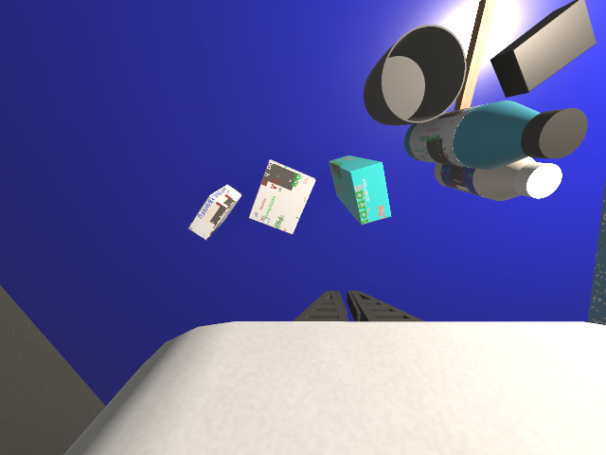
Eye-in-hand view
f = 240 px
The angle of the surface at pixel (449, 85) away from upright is 1°.
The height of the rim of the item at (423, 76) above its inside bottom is 6.6cm.
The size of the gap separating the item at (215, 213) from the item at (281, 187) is 1.9cm.
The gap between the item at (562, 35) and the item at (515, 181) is 7.1cm.
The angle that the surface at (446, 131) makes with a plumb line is 0°.
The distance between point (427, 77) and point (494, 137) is 14.2cm.
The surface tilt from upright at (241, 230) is 90°.
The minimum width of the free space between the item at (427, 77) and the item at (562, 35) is 7.7cm.
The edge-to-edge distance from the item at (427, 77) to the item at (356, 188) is 4.9cm.
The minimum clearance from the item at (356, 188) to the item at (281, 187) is 2.3cm.
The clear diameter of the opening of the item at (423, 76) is 7.6cm.
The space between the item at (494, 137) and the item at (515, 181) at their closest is 0.5cm.
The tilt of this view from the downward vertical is 19°.
